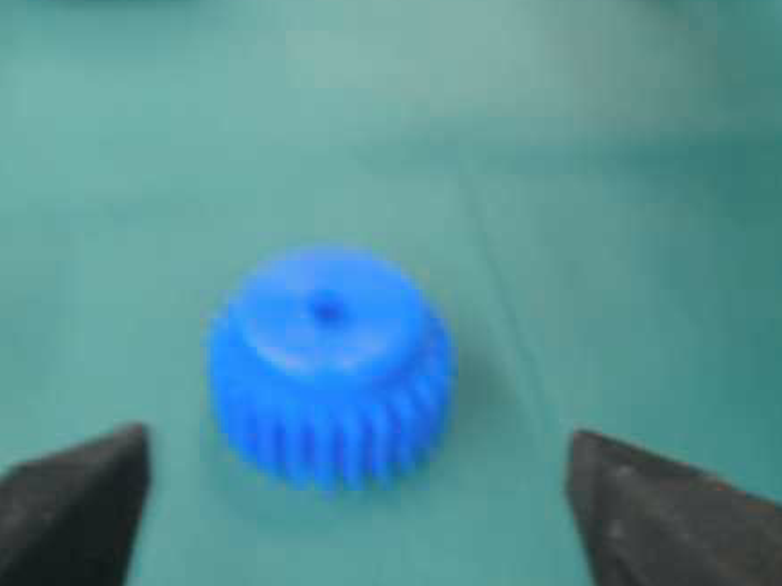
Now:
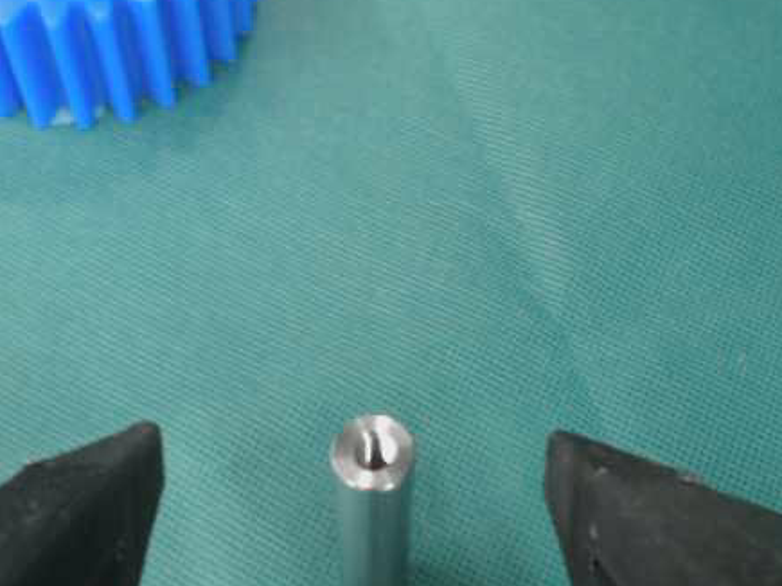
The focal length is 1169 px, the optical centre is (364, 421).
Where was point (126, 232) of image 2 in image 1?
[350, 565]
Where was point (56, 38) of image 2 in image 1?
[322, 435]
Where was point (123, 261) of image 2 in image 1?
[347, 585]
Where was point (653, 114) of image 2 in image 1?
hidden
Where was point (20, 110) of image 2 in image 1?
[283, 470]
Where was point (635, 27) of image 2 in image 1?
[708, 455]
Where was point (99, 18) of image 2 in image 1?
[352, 426]
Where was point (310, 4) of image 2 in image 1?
[482, 414]
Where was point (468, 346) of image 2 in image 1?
out of view
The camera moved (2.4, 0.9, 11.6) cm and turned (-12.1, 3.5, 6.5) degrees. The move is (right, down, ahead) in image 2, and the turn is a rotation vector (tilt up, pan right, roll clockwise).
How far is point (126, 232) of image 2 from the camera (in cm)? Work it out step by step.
Match in image 1: (350, 565)
Lens distortion: small
With the camera's turn undone = (350, 565) rotated by (12.1, -3.5, -6.5) degrees = (281, 322)
Parallax in x = 281 − 126 = 155 px
Pixels from centre = 281 − 364 = -83 px
Depth = (focal length × move right − pixels from centre × move ahead) / parallax = (1169 × 2.4 − (-83) × 11.6) / 155 = (2805.6 − (-962.8)) / 155 = 3768.4 / 155 = 24.3 cm
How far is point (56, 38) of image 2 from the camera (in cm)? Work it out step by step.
Match in image 1: (322, 435)
Lens distortion: small
With the camera's turn undone = (322, 435) rotated by (12.1, -3.5, -6.5) degrees = (236, 194)
Parallax in x = 236 − 56 = 180 px
Pixels from centre = 236 − 364 = -128 px
Depth = (focal length × move right − pixels from centre × move ahead) / parallax = (1169 × 2.4 − (-128) × 11.6) / 180 = (2805.6 − (-1484.8)) / 180 = 4290.4 / 180 = 23.8 cm
